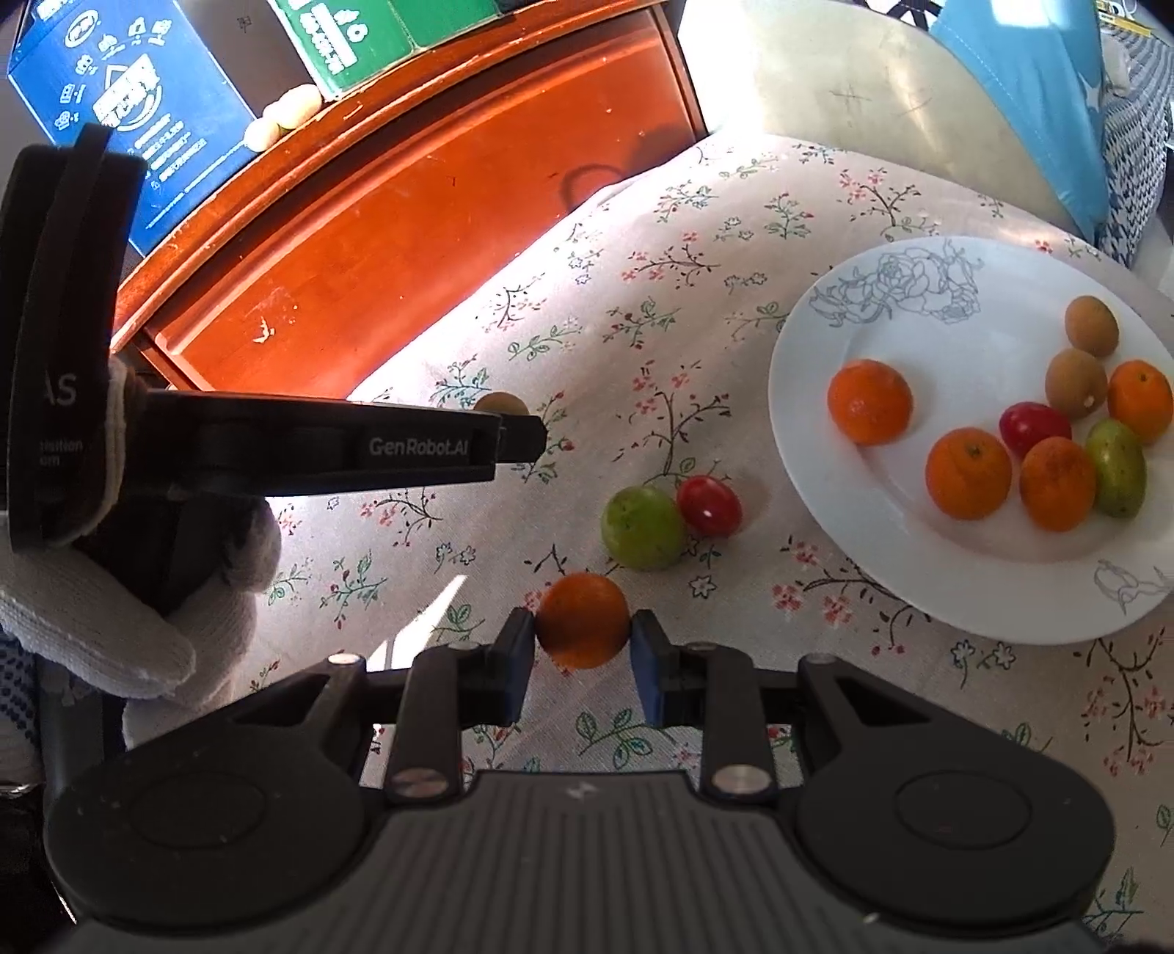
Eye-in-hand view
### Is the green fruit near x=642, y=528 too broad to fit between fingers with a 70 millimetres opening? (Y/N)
N

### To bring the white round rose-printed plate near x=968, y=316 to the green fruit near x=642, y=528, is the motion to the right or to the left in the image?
left

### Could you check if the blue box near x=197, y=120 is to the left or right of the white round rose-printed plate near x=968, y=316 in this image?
left

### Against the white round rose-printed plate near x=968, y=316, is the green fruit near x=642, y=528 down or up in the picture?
down

